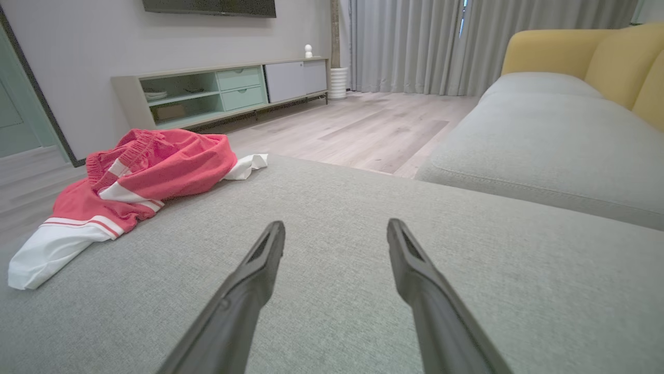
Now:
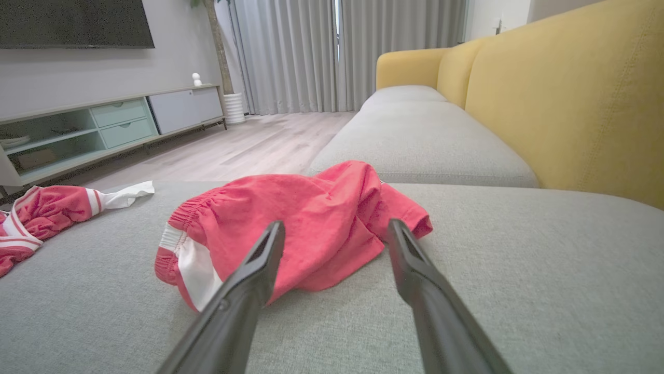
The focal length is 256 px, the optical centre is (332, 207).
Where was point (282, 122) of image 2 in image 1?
[383, 101]
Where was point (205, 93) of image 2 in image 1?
[314, 65]
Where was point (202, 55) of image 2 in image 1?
[316, 27]
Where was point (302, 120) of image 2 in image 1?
[405, 102]
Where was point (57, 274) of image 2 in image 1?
[174, 246]
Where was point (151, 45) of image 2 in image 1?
[273, 15]
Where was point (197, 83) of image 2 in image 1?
[308, 55]
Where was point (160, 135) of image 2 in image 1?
[269, 103]
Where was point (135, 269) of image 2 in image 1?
hidden
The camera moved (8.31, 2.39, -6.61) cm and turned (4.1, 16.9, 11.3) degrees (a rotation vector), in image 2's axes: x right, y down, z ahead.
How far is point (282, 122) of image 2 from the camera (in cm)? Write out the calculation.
In image 1: (383, 101)
Lens distortion: small
With the camera's turn undone = (383, 101) rotated by (-4.1, -16.9, -11.3) degrees = (288, 122)
Parallax in x = 288 - 282 = 6 px, too small to triangulate
Estimated depth ≈ 316.2 cm
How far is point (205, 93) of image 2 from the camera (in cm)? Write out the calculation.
In image 1: (314, 65)
Lens distortion: small
With the camera's turn undone = (314, 65) rotated by (-4.1, -16.9, -11.3) degrees = (209, 92)
Parallax in x = 209 - 205 = 4 px, too small to triangulate
Estimated depth ≈ 261.6 cm
